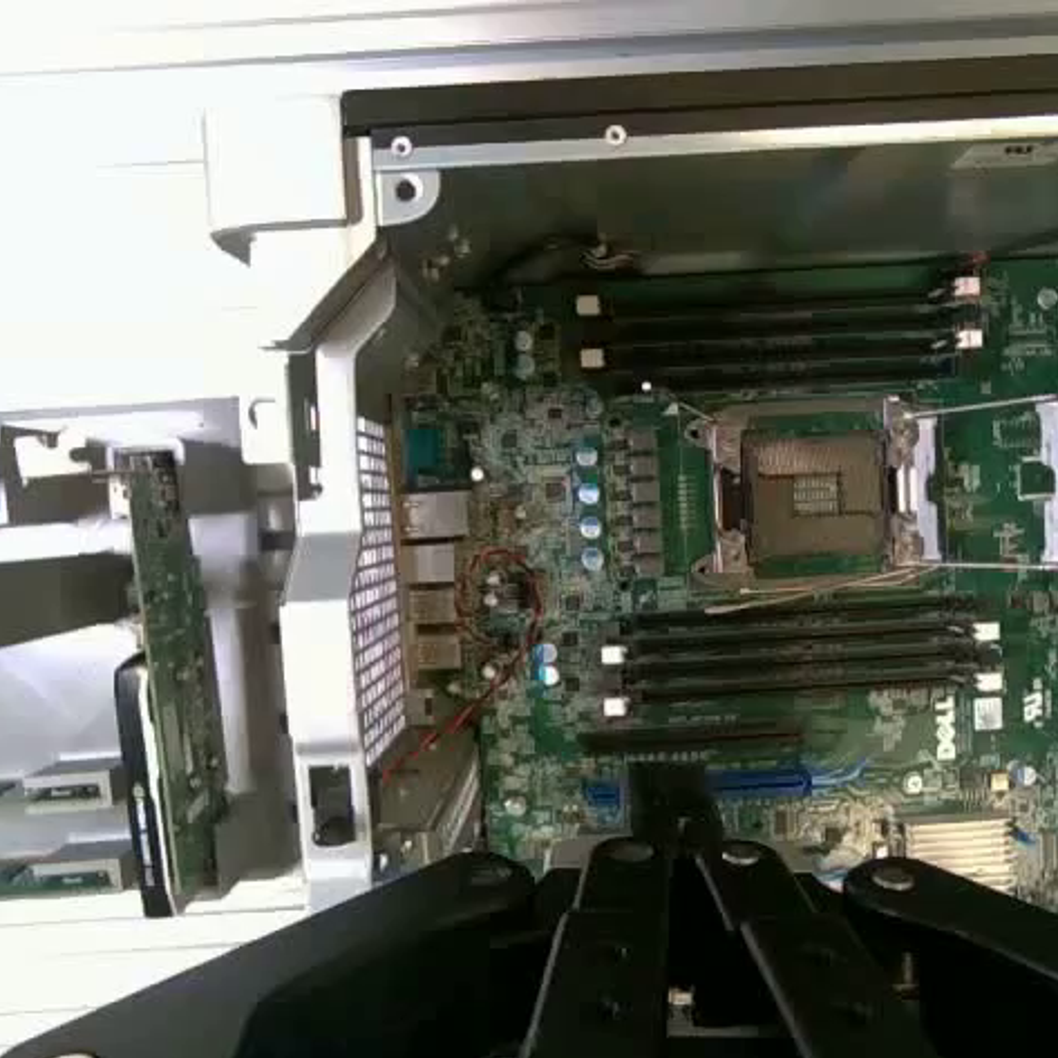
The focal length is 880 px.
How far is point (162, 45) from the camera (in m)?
0.37
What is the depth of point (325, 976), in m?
0.08
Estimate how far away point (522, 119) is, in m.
0.21
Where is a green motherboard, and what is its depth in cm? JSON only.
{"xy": [748, 515], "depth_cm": 35.9}
